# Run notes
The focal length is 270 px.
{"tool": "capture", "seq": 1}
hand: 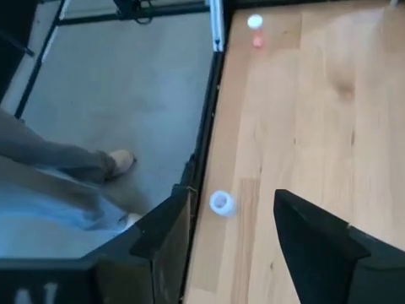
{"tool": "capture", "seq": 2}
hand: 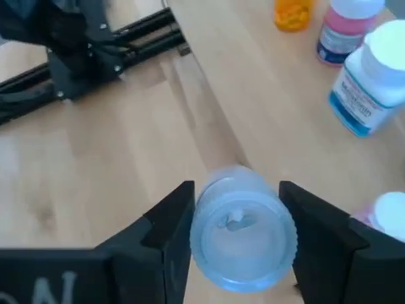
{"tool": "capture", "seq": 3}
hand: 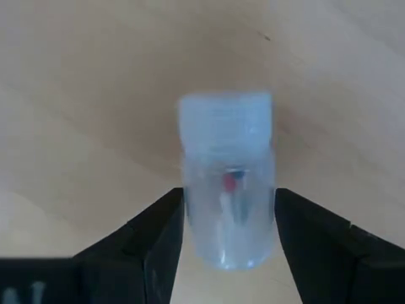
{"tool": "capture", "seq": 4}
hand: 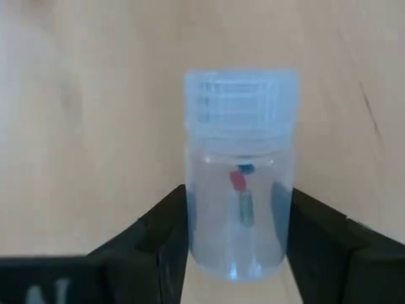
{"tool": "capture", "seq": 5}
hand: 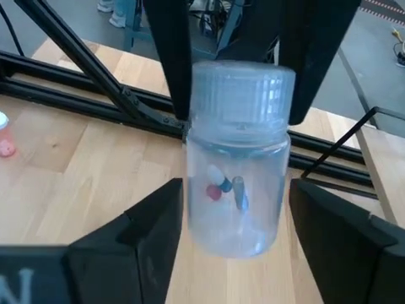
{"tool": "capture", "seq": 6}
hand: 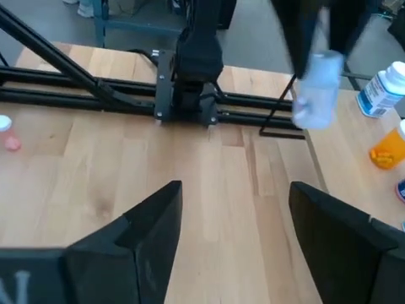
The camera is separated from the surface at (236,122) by 0.58 m.
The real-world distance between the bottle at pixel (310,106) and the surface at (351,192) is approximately 0.19 m.
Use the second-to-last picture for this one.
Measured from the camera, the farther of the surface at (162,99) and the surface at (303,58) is the surface at (162,99).
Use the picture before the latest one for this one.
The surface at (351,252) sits 0.07 m from the camera.
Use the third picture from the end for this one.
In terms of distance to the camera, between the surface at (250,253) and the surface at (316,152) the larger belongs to the surface at (316,152).
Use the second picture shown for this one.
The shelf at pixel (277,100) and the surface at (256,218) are 0.19 m apart.
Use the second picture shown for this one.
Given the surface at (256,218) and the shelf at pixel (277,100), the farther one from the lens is the shelf at pixel (277,100).
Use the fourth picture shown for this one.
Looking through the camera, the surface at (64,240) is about 0.17 m away.
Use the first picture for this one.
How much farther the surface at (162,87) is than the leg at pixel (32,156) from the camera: 0.60 m.
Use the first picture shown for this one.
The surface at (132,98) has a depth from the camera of 1.66 m.
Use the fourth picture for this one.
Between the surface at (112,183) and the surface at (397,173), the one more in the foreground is the surface at (397,173).
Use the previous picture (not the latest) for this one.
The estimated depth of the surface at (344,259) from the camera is 0.07 m.
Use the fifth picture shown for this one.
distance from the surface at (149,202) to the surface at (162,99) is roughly 0.42 m
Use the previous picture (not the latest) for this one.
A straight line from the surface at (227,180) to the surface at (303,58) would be 0.04 m long.
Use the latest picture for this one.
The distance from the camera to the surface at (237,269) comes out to 0.41 m.
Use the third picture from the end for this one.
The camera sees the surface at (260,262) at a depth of 0.08 m.
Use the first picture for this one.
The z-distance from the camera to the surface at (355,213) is 0.39 m.
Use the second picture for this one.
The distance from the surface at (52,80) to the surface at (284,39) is 0.40 m.
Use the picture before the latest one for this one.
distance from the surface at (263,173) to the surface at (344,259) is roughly 0.03 m
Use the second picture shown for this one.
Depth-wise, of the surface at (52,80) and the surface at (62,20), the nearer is the surface at (62,20).
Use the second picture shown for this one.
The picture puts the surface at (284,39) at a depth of 0.27 m.
